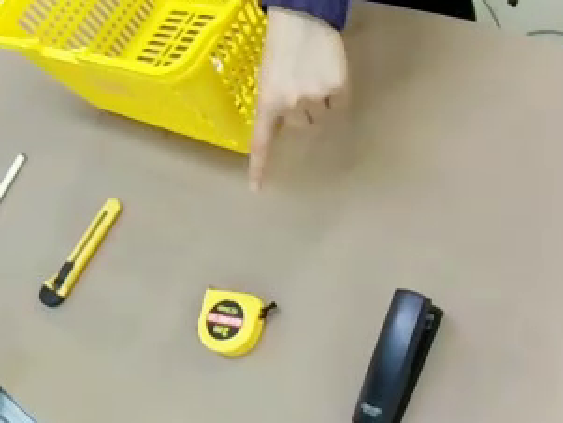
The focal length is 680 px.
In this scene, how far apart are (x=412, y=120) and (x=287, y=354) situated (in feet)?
0.869

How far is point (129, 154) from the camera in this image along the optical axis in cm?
80.5

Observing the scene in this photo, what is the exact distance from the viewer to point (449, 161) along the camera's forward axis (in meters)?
0.638

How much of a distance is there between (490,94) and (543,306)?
0.743ft

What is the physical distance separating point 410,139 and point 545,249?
0.178 m

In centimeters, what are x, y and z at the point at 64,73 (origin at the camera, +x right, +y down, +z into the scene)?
(-25.1, -16.6, 76.3)

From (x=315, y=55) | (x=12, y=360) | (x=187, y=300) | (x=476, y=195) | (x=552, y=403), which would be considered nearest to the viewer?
(x=552, y=403)

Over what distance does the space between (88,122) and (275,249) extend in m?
0.355

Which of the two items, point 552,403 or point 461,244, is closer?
point 552,403

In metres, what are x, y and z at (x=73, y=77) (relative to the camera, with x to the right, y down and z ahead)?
(-0.235, -0.158, 0.748)

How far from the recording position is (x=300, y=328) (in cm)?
60.9

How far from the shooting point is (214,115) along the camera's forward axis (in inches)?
25.38

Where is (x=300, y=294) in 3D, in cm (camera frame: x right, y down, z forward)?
(1.8, 7.7, 62.7)

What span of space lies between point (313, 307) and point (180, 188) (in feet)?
0.732

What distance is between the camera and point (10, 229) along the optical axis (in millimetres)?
823

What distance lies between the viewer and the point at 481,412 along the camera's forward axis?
0.514 m

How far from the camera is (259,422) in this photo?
57.7cm

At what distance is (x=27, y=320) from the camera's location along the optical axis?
0.736 meters

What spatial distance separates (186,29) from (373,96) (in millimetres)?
297

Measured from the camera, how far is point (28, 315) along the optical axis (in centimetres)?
73.9

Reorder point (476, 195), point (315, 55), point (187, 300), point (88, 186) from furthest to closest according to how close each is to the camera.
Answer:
point (88, 186)
point (187, 300)
point (476, 195)
point (315, 55)

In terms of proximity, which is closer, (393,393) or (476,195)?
(393,393)

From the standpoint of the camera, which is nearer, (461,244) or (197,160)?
(461,244)
